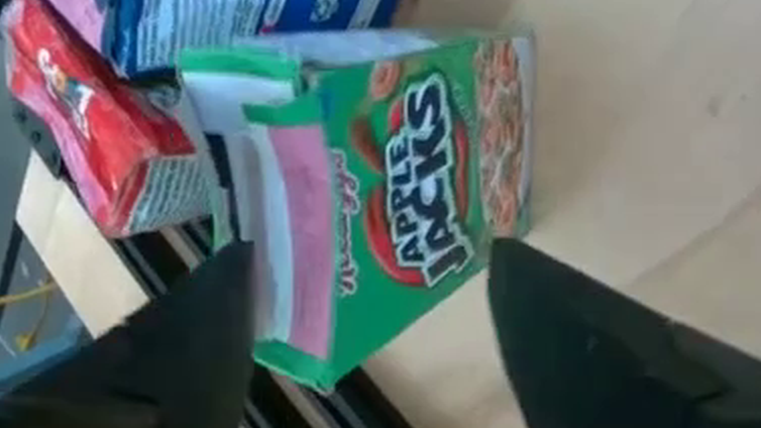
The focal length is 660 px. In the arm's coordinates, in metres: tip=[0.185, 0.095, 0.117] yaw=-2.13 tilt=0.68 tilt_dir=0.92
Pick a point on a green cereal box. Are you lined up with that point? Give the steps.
Green cereal box: pixel (394, 87)
Spot straight below the gripper: (604, 113)
Gap right in the picture ≈ -0.018 m
Gap up in the picture ≈ 0.022 m
Picture right, in the arm's axes = (cos(yaw), sin(yaw)) = (cos(-2.13), sin(-2.13)) = (-0.531, -0.848)
Picture up, in the arm's axes = (-sin(yaw), cos(yaw)) = (0.848, -0.531)
Move = gap right * picture right + gap up * picture up = -0.018 * (-0.531, -0.848) + 0.022 * (0.848, -0.531) = (0.028, 0.004) m
Goal = tip + move = (0.185, 0.095) + (0.028, 0.004) = (0.213, 0.099) m
Distance to move = sqrt(0.028^2 + 0.004^2) = 0.028 m
Lined up (within 0.02 m)? 0.028 >= 0.02, so no
